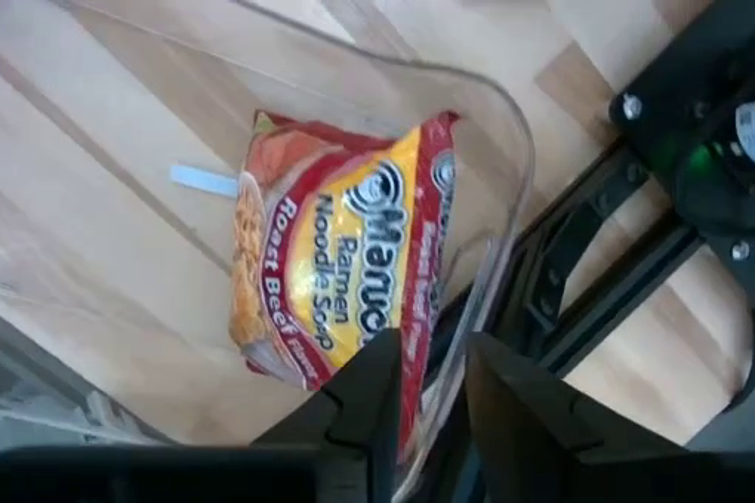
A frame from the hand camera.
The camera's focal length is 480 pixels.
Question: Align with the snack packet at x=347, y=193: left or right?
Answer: Left

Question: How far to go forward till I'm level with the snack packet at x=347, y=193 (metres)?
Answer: About 0.09 m

